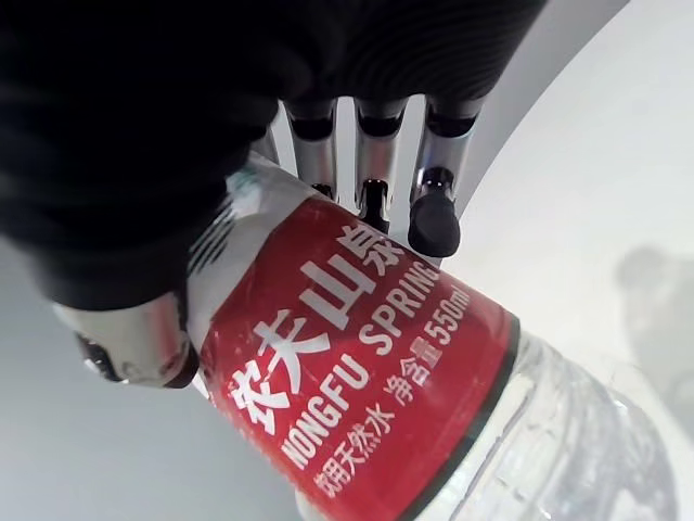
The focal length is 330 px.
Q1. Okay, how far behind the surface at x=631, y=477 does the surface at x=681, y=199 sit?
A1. 12.9 centimeters

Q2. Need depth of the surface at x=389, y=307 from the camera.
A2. 7.9 centimeters

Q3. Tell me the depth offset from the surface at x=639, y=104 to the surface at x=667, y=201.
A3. -5.5 centimeters

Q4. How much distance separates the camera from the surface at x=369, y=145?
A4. 13.2 centimeters

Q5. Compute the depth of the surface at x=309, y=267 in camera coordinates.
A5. 8.2 centimeters

